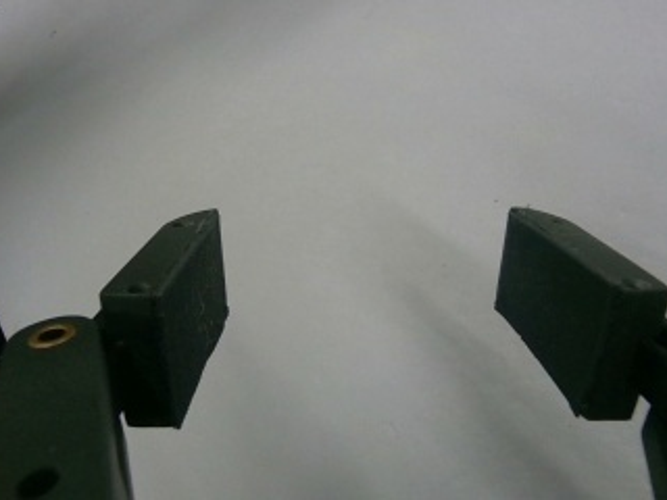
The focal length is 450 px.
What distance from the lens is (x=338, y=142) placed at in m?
0.206

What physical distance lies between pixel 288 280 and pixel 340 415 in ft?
0.186

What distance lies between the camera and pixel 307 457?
147mm

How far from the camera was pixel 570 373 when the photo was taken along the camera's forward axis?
81 mm

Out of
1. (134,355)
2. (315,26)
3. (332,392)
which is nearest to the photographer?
(134,355)

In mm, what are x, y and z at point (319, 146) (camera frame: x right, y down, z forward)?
(-6, -47, 209)

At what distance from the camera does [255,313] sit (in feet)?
0.588

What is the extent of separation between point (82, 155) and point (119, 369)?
244 mm

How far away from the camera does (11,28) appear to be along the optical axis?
0.402 meters

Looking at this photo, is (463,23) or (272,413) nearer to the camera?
(272,413)

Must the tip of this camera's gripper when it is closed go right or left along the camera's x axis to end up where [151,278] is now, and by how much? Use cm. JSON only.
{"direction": "left", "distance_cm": 3.8}

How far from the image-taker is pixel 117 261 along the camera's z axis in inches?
8.66

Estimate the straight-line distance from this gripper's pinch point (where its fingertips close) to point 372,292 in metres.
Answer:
0.055

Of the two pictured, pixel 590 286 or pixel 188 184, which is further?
pixel 188 184

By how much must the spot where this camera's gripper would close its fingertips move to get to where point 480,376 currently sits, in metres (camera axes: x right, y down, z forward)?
(0.037, 0.033, 0.028)

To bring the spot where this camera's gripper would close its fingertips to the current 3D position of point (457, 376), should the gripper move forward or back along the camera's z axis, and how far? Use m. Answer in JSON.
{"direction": "forward", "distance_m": 0.031}

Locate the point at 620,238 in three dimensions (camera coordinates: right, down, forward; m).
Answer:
(0.092, -0.004, 0.145)

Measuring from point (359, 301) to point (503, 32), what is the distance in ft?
0.458

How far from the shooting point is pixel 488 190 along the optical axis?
6.67 inches

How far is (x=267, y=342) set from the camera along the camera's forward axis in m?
0.172

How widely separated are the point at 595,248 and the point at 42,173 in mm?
306

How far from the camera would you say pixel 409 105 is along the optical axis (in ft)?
0.664

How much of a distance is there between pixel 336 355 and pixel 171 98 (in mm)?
193

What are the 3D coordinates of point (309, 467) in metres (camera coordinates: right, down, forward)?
(-0.008, 0.070, 0.145)

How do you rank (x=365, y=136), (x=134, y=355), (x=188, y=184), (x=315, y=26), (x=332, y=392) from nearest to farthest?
(x=134, y=355) < (x=332, y=392) < (x=365, y=136) < (x=188, y=184) < (x=315, y=26)

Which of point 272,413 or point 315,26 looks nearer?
point 272,413
